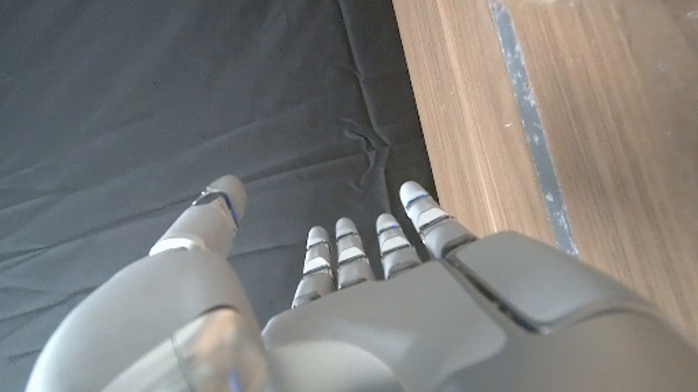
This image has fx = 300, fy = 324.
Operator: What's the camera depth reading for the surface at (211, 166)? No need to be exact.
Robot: 0.49 m
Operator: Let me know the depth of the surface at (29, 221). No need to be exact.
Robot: 0.50 m
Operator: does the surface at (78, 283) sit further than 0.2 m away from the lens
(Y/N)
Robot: Y
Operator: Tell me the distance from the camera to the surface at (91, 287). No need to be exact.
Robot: 0.46 m
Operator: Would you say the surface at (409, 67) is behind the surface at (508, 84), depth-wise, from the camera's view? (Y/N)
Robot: Y
